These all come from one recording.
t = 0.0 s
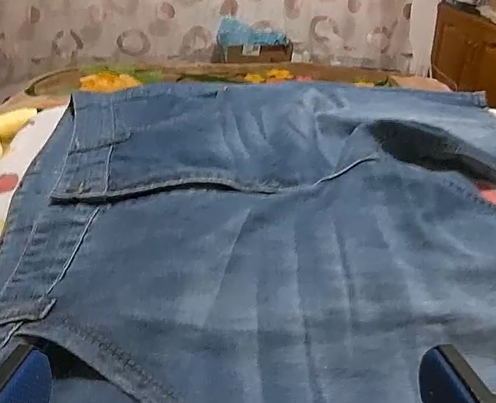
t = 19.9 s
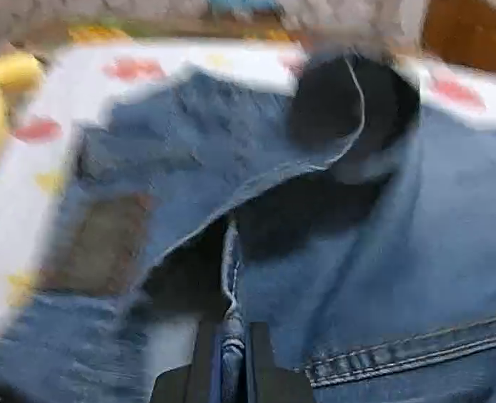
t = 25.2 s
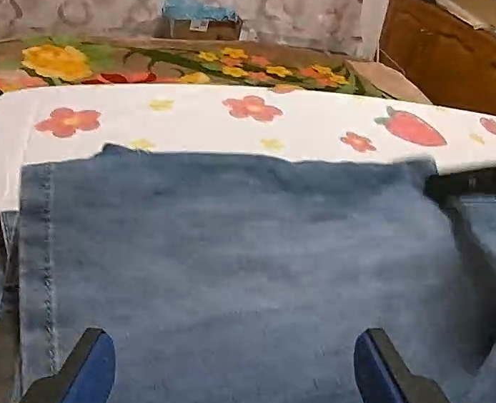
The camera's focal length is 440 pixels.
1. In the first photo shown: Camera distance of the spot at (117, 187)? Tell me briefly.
The camera is 294 mm from the spot at (117, 187).
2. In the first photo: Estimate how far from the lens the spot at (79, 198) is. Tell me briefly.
The depth is 282 mm.
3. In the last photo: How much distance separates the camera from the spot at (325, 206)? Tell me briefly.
Roughly 234 mm from the viewpoint.
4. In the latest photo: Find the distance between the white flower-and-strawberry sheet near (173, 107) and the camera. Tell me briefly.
Maybe 379 mm.
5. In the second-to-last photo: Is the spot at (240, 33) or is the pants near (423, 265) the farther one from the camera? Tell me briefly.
The spot at (240, 33) is further away.
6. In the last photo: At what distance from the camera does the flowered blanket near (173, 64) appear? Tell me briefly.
Estimated at 1164 mm.
